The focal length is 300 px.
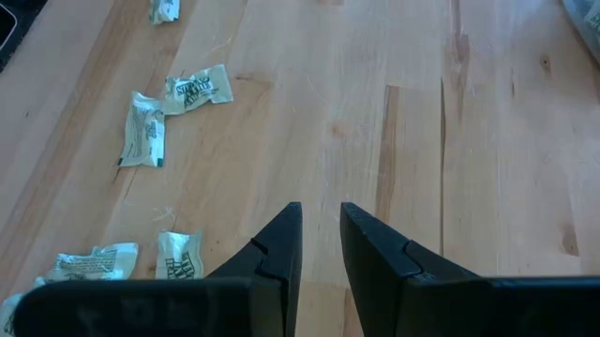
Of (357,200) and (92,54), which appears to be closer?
(357,200)

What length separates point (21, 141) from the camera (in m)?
0.23

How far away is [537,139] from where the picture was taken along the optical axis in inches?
8.74

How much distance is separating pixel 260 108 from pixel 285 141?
35mm

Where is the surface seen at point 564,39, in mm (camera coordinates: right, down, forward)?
(225, -108, 255)

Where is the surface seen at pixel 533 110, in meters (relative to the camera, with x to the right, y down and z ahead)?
(0.181, -0.043, 0.231)

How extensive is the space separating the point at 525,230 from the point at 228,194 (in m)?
0.20

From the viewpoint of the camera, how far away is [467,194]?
0.21m

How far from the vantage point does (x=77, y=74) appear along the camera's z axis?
0.25m

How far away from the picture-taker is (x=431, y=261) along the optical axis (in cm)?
6.6

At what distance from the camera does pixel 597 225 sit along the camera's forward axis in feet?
0.65

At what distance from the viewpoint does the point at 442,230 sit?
20.0cm

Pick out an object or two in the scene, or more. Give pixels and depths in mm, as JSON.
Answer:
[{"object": "loose sachets", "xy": [191, 89], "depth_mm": 236}]

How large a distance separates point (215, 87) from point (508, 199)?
0.23 m

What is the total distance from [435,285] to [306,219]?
0.503ft

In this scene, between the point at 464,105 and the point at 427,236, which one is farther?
the point at 464,105

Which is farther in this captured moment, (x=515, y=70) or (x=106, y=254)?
(x=515, y=70)

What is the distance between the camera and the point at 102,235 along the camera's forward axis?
20.2cm
